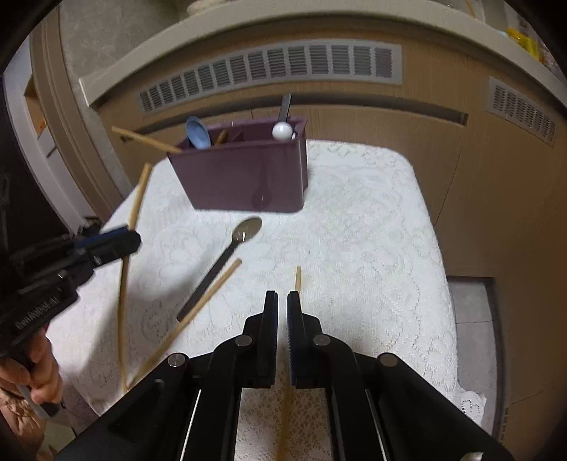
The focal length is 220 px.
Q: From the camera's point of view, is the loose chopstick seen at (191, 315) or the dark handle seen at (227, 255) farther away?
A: The dark handle.
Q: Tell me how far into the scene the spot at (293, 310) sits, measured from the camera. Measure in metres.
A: 0.102 metres.
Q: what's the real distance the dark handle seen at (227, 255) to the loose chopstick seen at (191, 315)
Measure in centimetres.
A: 8.3 centimetres.
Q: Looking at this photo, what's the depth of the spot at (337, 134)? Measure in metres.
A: 0.382 metres.
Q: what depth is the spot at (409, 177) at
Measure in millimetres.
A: 310 millimetres.
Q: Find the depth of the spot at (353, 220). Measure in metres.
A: 0.264 metres.
